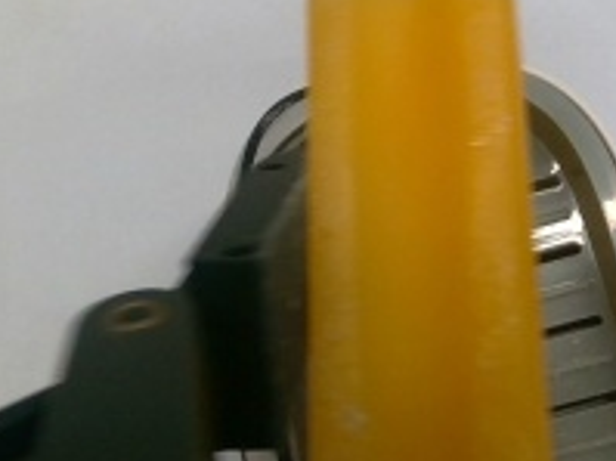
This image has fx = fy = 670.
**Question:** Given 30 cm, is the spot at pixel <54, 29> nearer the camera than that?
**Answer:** yes

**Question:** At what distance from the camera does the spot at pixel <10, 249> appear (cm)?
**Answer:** 19.2

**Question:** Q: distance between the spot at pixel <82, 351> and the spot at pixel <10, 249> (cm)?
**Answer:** 12.8

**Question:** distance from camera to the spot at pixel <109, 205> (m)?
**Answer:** 0.193

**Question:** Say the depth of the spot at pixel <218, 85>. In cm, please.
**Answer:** 20.0

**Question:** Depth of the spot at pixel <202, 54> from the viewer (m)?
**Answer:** 0.202

